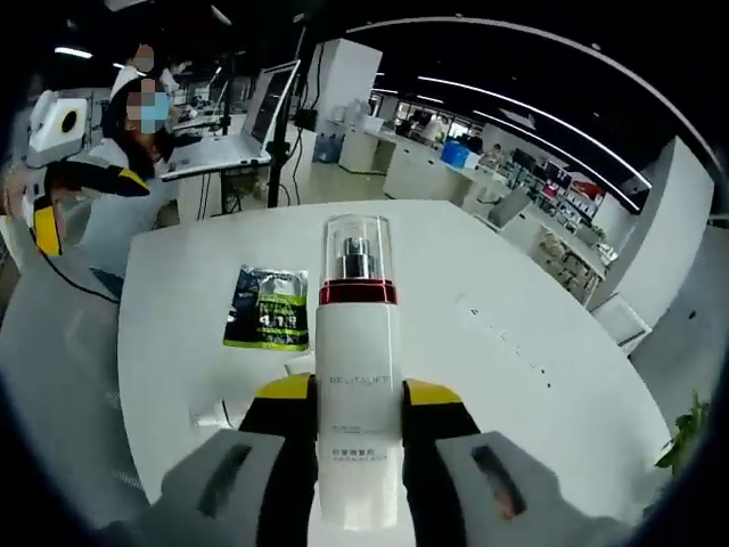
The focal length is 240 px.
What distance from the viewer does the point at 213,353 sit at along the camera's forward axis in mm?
247

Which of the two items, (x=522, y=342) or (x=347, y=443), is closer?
(x=347, y=443)

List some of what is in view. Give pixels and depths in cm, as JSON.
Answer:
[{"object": "sachet", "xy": [268, 307], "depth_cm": 32.8}, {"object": "white pump bottle", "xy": [355, 388], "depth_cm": 9.0}]

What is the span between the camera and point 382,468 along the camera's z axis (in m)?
0.076

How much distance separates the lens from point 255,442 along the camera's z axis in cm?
5.4

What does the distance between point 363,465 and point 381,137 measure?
3.458 m

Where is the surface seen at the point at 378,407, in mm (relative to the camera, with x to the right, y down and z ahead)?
(7, 55, 88)

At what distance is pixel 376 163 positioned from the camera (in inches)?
140.98

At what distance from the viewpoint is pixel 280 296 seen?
13.77 inches

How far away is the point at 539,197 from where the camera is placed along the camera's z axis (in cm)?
364.0

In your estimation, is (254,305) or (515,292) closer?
(254,305)

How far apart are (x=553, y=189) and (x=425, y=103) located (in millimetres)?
3396

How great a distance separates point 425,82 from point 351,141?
9.687 feet

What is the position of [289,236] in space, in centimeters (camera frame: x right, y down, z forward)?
(-15.3, -7.8, 48.9)

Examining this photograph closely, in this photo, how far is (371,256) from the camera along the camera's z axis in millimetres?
113

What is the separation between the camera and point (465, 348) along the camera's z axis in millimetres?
359

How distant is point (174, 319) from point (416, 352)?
35.7 centimetres

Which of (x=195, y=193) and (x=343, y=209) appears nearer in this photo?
(x=343, y=209)
